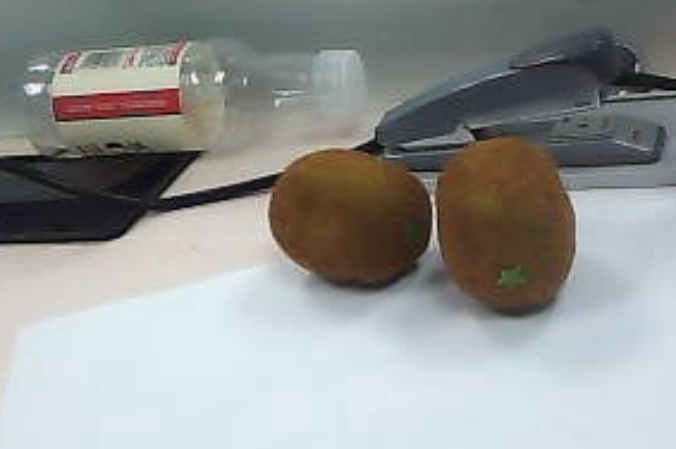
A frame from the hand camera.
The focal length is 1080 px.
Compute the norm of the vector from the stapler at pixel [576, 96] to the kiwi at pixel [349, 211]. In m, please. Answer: 0.132
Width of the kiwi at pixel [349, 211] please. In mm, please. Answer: 70
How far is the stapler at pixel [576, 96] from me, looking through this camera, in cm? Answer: 49.9
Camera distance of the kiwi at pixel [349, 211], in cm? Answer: 44.5
